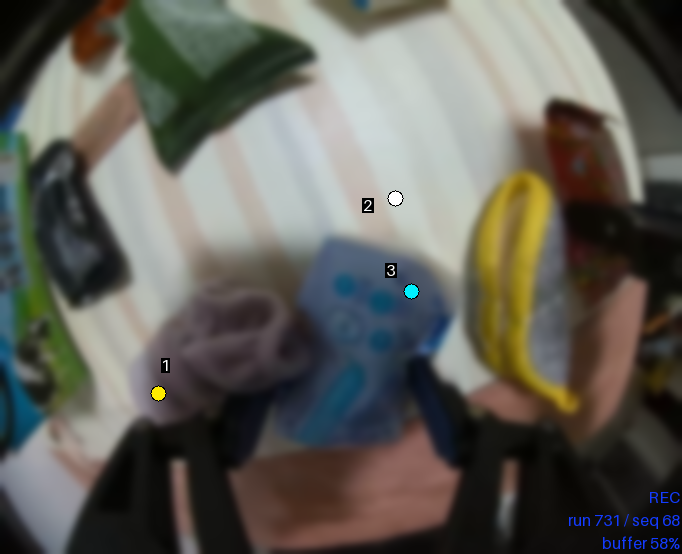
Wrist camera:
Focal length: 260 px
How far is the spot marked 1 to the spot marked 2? about 12.7 cm
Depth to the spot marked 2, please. about 9.0 cm
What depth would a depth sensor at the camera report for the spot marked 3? about 8.2 cm
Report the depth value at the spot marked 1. about 8.6 cm
